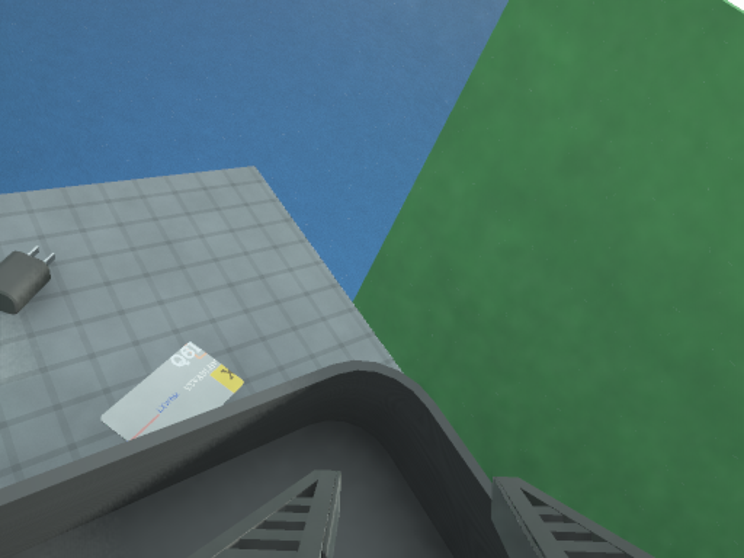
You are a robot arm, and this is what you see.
Question: Relative to the TCP, is the spot at (454, 545) off to the right? (Y/N)
Answer: Y

Question: how much do we translate the arm in the plane normal to the approach direction to target the charger
A rough figure will do.
Answer: 0.26 metres to the left; 0.04 metres up

Question: sideways move needed to align with the card? A rough figure will do.
Answer: 0.15 metres to the left

Question: Is the spot at (73, 439) on the left or right of the gripper as seen in the photo?
Answer: Left

Question: Estimate how far the spot at (201, 471) sits to the left or right of the gripper tips. A rough figure will do.
Answer: 0.12 metres to the left

Question: What's the remaining forward stroke to the charger? A rough figure will do.
Answer: Around 0.27 metres

